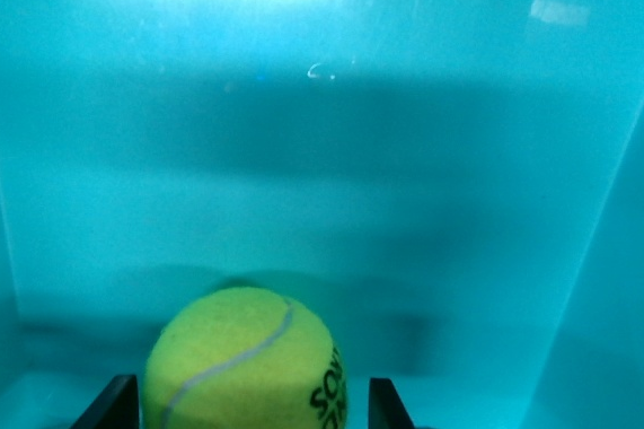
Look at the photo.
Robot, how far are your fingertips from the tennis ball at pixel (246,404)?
37 millimeters
